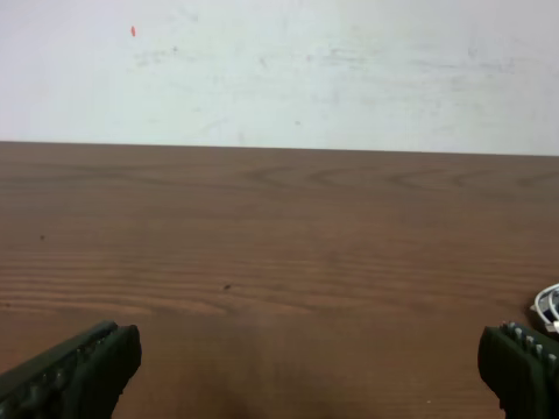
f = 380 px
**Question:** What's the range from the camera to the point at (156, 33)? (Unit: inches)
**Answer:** 21.2

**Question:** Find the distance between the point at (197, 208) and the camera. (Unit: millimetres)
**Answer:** 458

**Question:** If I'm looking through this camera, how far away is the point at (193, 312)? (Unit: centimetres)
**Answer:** 32.1

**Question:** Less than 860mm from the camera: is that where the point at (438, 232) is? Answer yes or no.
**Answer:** Yes.

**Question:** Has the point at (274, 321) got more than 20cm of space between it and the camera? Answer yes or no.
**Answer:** Yes.

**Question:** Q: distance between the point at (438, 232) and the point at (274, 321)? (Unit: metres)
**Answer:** 0.226

